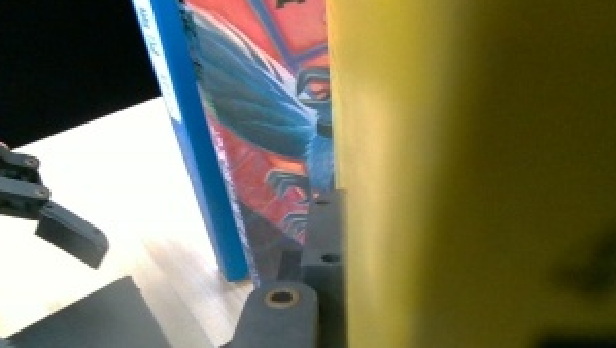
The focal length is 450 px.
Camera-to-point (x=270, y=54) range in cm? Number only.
19.2

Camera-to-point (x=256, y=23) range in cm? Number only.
18.3

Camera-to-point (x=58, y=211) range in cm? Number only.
25.6

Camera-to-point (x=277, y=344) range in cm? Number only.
6.4

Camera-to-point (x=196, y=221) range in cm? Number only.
37.6

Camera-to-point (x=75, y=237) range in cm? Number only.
25.1

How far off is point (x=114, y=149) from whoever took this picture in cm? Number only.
47.3

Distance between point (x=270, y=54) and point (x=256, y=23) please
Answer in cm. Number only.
1.4

